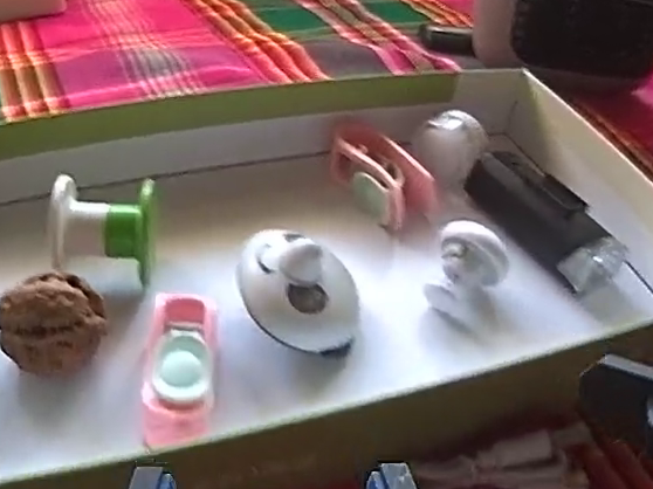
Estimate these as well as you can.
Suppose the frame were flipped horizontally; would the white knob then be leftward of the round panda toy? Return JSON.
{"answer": "yes"}
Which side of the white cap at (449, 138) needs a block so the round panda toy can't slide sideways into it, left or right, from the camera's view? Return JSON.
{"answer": "left"}
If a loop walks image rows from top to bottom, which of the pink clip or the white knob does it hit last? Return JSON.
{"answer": "the pink clip"}
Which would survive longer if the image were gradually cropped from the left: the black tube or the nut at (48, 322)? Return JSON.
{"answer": "the black tube"}
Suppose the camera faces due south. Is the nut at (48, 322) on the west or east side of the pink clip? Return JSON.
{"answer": "east"}
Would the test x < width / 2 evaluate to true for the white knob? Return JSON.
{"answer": "no"}
